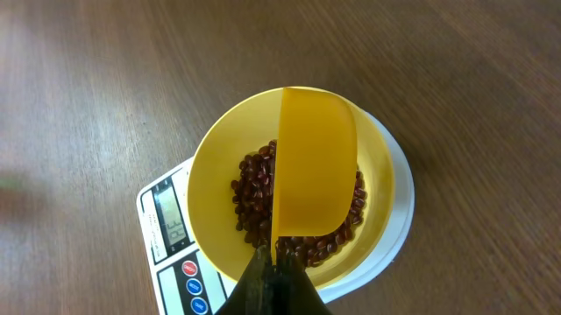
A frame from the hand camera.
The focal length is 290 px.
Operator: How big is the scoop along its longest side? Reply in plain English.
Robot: It measures roughly 5.7 cm.
